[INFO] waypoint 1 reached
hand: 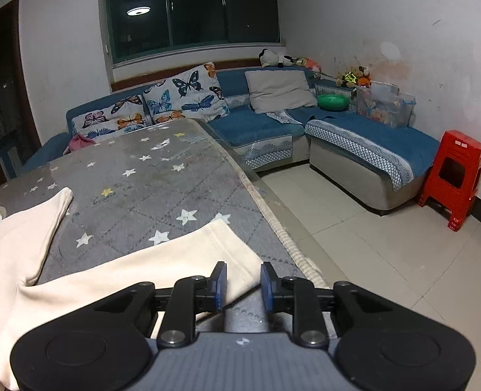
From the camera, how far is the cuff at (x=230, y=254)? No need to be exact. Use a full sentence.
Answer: In camera coordinates, the cuff at (x=230, y=254) has a depth of 171 millimetres.
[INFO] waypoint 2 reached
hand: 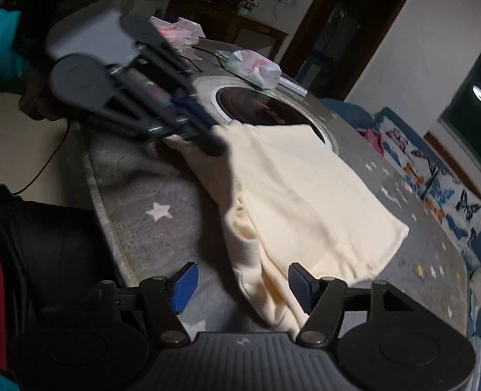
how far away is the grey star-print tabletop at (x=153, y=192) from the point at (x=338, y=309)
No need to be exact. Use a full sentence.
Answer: The vector from the point at (x=338, y=309) to the grey star-print tabletop at (x=153, y=192) has a length of 191 millimetres.
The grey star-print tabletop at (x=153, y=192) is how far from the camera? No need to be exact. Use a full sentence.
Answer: The grey star-print tabletop at (x=153, y=192) sits 214 millimetres from the camera.
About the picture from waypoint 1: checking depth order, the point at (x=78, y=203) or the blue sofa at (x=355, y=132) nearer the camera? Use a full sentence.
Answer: In the depth comparison of the point at (x=78, y=203) and the blue sofa at (x=355, y=132), the closer one is the point at (x=78, y=203).
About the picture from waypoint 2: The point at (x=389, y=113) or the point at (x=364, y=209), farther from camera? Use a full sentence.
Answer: Depth comparison of the point at (x=389, y=113) and the point at (x=364, y=209): the farther is the point at (x=389, y=113).
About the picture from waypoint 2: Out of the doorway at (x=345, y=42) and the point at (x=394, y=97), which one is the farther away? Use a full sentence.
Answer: When the doorway at (x=345, y=42) and the point at (x=394, y=97) are compared by camera distance, the farther is the doorway at (x=345, y=42).
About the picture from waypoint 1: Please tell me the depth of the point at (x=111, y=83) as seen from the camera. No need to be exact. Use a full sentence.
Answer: Looking through the camera, the point at (x=111, y=83) is about 1720 millimetres away.
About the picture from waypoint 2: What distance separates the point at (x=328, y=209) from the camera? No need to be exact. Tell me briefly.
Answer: The depth of the point at (x=328, y=209) is 290 millimetres.
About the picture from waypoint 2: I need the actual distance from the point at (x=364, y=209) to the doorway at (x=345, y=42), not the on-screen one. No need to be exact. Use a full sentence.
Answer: A string stretched from the point at (x=364, y=209) to the doorway at (x=345, y=42) would measure 4065 millimetres.
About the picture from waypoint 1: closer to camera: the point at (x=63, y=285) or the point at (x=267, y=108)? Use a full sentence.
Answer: Between the point at (x=63, y=285) and the point at (x=267, y=108), the one more in the foreground is the point at (x=63, y=285).
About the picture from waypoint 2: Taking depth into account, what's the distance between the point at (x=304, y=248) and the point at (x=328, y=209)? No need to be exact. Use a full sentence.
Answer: The point at (x=328, y=209) lies at a distance from the point at (x=304, y=248) of about 93 millimetres.
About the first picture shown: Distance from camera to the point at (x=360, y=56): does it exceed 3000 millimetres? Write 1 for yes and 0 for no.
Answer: 0
